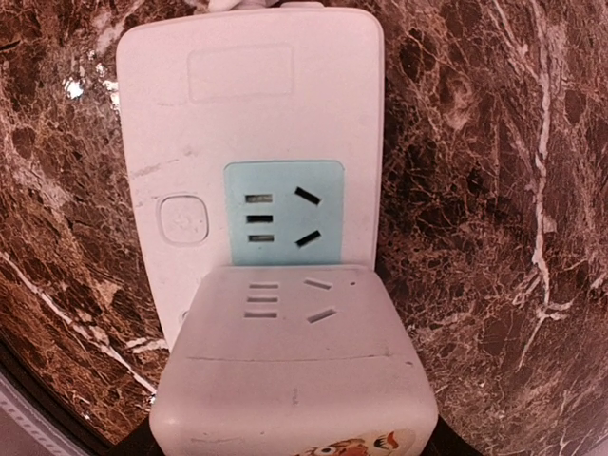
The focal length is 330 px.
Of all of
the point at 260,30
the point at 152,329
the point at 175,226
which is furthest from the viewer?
the point at 152,329

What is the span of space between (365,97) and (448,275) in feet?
0.311

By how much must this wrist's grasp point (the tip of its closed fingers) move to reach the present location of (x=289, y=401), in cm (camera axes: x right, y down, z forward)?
(-0.1, -2.1, -4.1)

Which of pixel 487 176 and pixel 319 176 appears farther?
pixel 487 176

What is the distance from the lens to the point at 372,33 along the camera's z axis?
75mm

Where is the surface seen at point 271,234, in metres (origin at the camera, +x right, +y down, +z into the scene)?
(-0.007, 0.002, 0.097)

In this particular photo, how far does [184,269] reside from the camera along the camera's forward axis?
10.2cm

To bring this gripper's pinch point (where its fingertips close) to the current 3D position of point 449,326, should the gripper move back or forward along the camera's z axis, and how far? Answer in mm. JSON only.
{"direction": "forward", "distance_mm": 55}

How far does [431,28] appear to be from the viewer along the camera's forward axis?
0.098 m

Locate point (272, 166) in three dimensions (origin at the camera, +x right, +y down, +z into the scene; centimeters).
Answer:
(-0.6, -1.7, 8.9)

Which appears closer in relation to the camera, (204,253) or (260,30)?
(260,30)

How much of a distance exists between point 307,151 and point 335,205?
18 millimetres

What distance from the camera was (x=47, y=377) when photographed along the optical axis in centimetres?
17.5

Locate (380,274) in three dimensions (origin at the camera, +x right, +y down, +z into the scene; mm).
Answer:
(37, 19, 137)

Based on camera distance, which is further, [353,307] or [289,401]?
[353,307]

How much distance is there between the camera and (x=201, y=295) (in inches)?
3.35

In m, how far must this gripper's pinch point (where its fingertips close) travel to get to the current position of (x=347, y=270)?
0.042

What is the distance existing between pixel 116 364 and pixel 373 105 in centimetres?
18.9

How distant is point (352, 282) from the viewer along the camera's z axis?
0.089m

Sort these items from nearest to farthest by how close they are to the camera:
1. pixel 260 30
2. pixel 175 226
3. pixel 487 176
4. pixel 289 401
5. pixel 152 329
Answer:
pixel 289 401 < pixel 260 30 < pixel 175 226 < pixel 487 176 < pixel 152 329

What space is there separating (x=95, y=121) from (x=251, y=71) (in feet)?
0.254

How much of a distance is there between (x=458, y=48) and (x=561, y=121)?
6.3 cm

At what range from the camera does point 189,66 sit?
7.8cm

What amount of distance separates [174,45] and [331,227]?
2.74 inches

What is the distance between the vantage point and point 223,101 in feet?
0.270

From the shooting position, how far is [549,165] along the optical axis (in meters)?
0.116

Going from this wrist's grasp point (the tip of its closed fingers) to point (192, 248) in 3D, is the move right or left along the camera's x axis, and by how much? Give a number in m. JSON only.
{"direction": "left", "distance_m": 0.033}
